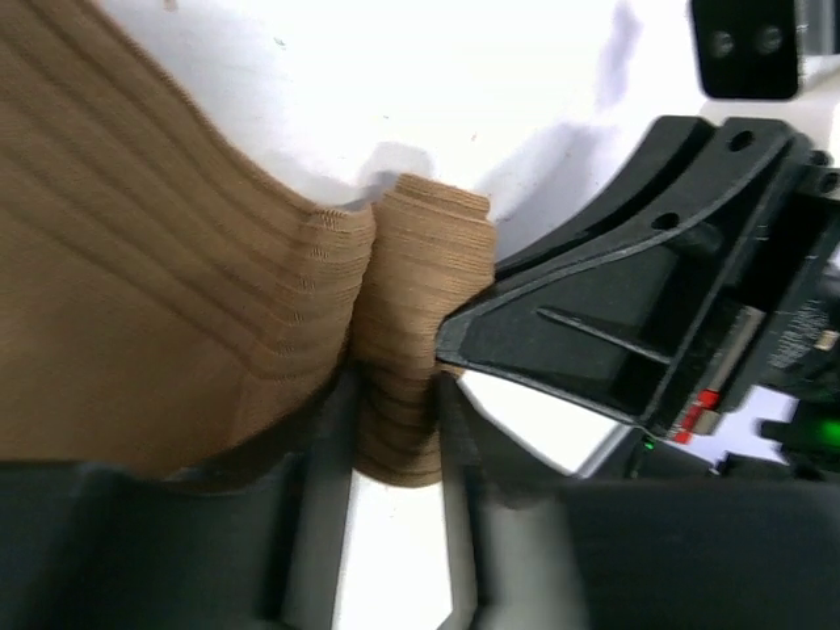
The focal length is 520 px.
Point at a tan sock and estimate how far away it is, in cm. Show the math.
Pixel: (429, 265)
Edge pixels: (388, 481), (444, 185)
Apparent span = √((444 − 388)² + (481 − 185)²) = 301 px
True span ≈ 8.7 cm
Distance = focal length × true span ÷ apparent span = 520 × 8.7 ÷ 301 = 15.0 cm
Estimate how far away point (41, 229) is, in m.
0.090
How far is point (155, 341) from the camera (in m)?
0.111
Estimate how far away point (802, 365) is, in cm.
18.6
